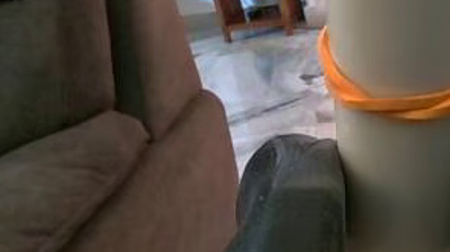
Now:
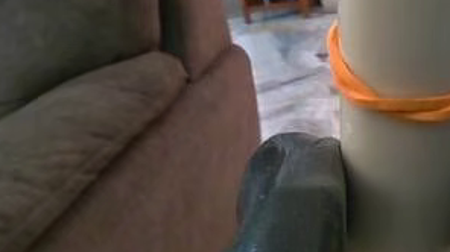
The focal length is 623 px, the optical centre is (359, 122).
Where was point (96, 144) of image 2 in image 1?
[34, 238]
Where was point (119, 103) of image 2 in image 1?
[62, 184]
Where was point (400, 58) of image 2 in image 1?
moved
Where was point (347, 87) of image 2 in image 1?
moved
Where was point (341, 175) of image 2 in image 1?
on the gripper
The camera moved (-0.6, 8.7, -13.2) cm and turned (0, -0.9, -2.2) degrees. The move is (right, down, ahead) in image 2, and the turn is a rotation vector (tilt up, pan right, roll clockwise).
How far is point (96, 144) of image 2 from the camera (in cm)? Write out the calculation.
Same point in image 1: (34, 238)
Lens distortion: small
Corrected for the turn = (34, 238) rotated by (0, 0.9, 2.2) degrees = (42, 225)
Parallax in y = 225 − 144 = 81 px
Pixels from centre = 225 − 122 = 103 px
Depth = (focal length × move down − pixels from centre × move ahead) / parallax = (623 × 8.7 − 103 × (-13.2)) / 81 = (5420.1 − (-1359.6)) / 81 = 6779.7 / 81 = 83.7 cm
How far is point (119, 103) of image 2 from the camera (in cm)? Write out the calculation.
Same point in image 1: (62, 184)
Lens distortion: small
Corrected for the turn = (62, 184) rotated by (0, 0.9, 2.2) degrees = (72, 172)
Parallax in y = 172 − 103 = 69 px
Pixels from centre = 172 − 122 = 50 px
Depth = (focal length × move down − pixels from centre × move ahead) / parallax = (623 × 8.7 − 50 × (-13.2)) / 69 = (5420.1 − (-660)) / 69 = 6080.1 / 69 = 88.1 cm
